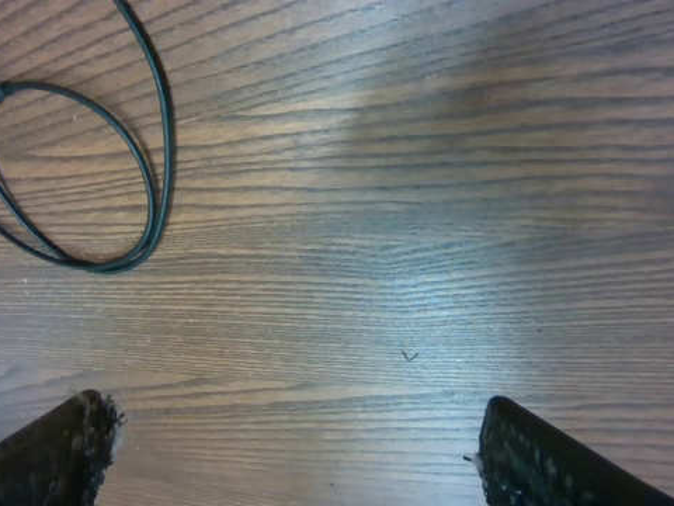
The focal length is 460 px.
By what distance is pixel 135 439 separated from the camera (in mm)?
356

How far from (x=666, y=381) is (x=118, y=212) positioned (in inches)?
11.51

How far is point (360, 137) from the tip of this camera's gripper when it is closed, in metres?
0.14

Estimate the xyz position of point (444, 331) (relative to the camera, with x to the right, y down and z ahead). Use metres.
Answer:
(0.054, 0.040, 0.237)

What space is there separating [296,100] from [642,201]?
0.481 ft

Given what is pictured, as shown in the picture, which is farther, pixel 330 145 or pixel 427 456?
pixel 427 456

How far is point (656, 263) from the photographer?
0.20m

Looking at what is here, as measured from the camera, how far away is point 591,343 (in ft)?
0.73

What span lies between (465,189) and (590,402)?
0.425 feet

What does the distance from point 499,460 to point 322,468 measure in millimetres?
252

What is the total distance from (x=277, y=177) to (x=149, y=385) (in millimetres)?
197

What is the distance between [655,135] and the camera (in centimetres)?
17.6

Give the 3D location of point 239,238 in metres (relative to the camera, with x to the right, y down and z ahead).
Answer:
(-0.053, -0.008, 0.242)

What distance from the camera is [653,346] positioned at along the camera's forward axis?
0.21m

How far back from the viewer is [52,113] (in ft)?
0.77

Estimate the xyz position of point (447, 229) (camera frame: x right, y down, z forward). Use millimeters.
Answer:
(50, -11, 212)

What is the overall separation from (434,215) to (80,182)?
19.7 cm

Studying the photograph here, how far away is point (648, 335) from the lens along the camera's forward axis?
213mm

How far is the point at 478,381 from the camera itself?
247 millimetres

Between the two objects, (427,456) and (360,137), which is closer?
(360,137)

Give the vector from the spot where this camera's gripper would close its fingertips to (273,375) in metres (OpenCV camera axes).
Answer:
(-0.033, 0.042, 0.189)

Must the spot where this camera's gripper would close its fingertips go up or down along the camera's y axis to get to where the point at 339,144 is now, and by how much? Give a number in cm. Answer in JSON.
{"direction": "up", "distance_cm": 8.3}

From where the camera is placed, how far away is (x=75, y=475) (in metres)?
0.07

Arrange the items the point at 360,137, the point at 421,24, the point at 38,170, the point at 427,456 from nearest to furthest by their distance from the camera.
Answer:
1. the point at 421,24
2. the point at 360,137
3. the point at 38,170
4. the point at 427,456

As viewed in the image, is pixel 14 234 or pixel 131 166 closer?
pixel 131 166

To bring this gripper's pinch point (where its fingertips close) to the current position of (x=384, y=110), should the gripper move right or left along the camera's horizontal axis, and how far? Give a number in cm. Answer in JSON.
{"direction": "right", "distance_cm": 2.7}

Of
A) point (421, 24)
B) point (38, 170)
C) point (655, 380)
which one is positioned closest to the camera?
point (421, 24)
